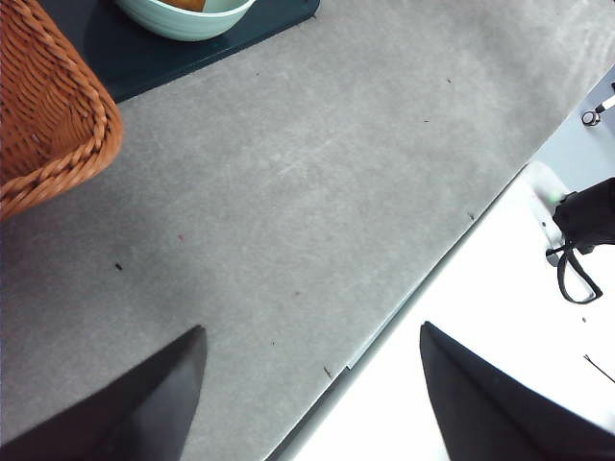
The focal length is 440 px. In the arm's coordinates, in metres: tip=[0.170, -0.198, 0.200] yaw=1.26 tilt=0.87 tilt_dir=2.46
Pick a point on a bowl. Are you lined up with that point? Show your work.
Bowl: at (187, 14)
Spot straight below the gripper: (205, 391)
Error right in the picture ≈ -0.046 m
Error up in the picture ≈ 0.241 m
Picture right, in the arm's axes = (cos(yaw), sin(yaw)) = (cos(1.26), sin(1.26)) = (0.306, 0.952)
Picture up, in the arm's axes = (-sin(yaw), cos(yaw)) = (-0.952, 0.306)
Move = error right * picture right + error up * picture up = -0.046 * (0.306, 0.952) + 0.241 * (-0.952, 0.306) = (-0.244, 0.030) m
Goal = tip + move = (0.170, -0.198) + (-0.244, 0.030) = (-0.074, -0.168) m
Distance to move = sqrt((-0.244)^2 + 0.030^2) = 0.246 m
Lined up (within 0.02 m)? 0.246 >= 0.02, so no
